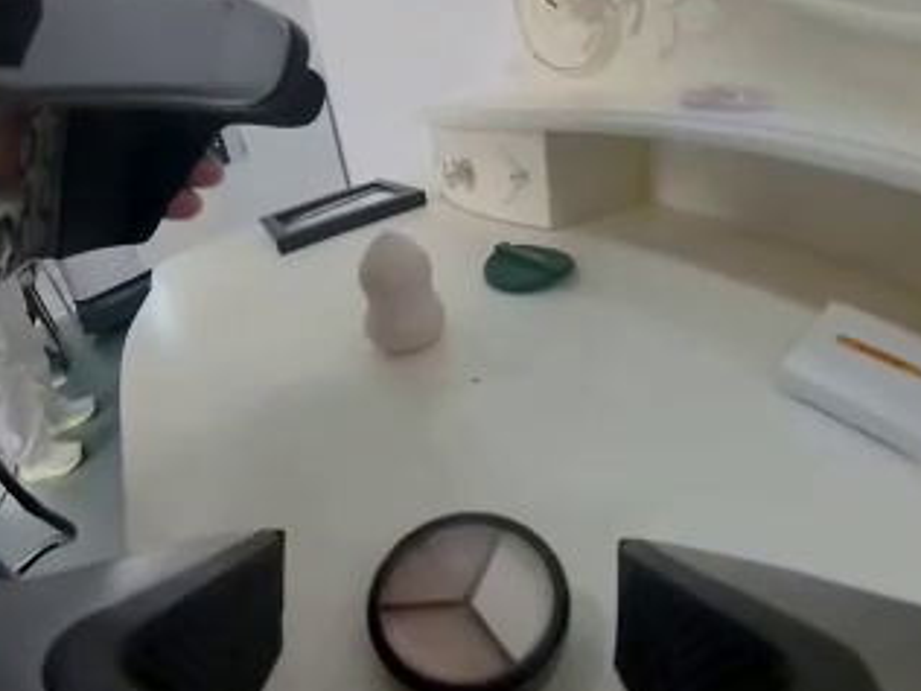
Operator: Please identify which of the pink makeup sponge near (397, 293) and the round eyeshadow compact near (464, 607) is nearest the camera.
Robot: round eyeshadow compact
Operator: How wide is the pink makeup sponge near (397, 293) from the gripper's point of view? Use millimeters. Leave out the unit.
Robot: 35
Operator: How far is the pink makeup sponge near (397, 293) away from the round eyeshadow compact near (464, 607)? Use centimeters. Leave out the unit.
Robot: 14
